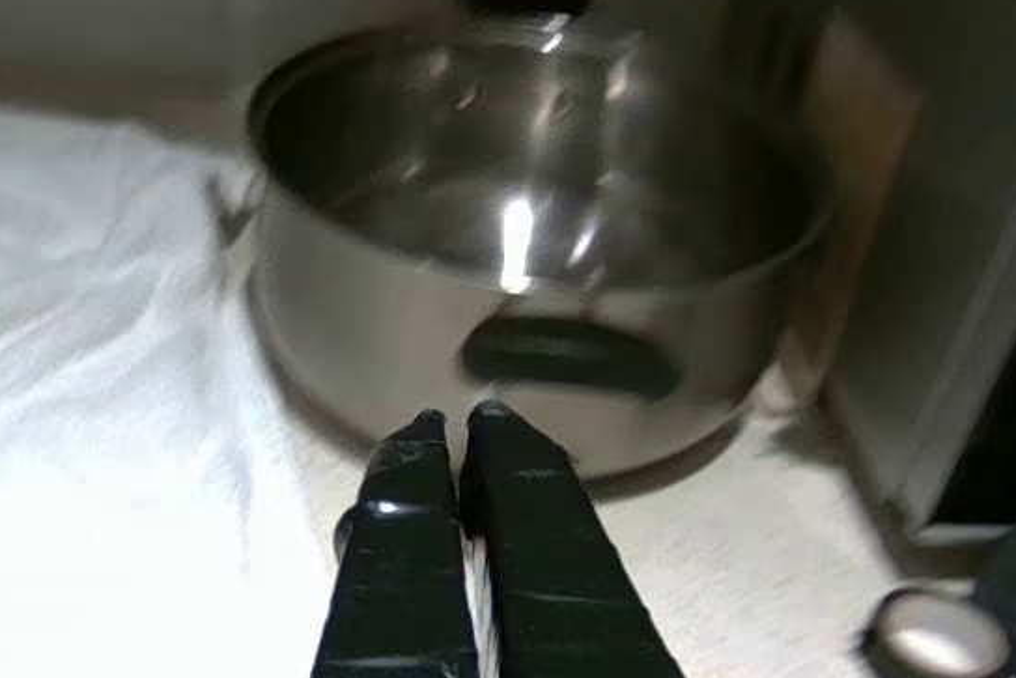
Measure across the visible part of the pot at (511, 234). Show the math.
Real span ≈ 21.1 cm
Endpoints: (265, 191), (794, 284)
Span in pixels = √((794 - 265)² + (284 - 191)²) = 537 px
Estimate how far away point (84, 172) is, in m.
0.645
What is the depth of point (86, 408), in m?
0.527
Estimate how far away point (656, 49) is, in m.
0.594
